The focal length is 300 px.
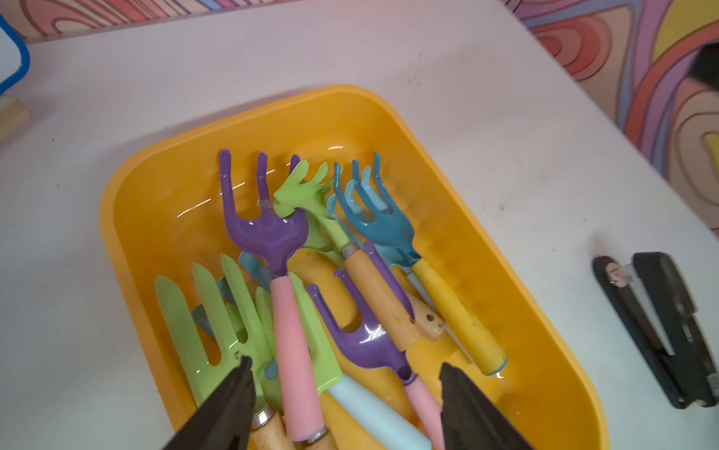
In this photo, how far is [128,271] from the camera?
0.568 feet

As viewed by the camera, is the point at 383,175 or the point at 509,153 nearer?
the point at 383,175

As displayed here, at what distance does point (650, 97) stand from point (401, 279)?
57.0cm

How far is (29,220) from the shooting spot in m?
0.22

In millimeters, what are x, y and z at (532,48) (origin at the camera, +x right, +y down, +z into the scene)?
(306, -294, 535)

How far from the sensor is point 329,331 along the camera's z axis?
253 millimetres

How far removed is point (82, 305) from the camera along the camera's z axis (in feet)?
0.70

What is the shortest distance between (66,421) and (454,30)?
629mm

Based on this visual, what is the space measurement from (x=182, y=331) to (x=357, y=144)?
9.10 inches

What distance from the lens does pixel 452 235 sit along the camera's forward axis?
28.4cm

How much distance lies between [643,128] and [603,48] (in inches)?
5.92

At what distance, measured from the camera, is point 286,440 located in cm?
20.2

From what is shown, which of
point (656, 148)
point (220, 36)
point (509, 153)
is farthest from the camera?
point (656, 148)

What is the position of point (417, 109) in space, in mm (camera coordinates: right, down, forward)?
(76, -145, 396)

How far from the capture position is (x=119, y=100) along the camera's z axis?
0.28 m

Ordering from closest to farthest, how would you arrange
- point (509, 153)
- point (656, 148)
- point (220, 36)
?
point (220, 36), point (509, 153), point (656, 148)

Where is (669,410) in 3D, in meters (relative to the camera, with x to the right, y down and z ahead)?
(0.327, 0.184, 0.336)

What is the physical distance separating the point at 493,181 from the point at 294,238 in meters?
0.27

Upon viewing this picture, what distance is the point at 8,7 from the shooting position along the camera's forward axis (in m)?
0.27

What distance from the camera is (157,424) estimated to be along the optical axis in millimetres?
205

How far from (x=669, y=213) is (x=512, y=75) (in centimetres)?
30.0

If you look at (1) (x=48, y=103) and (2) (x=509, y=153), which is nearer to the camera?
(1) (x=48, y=103)

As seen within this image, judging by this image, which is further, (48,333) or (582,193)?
(582,193)
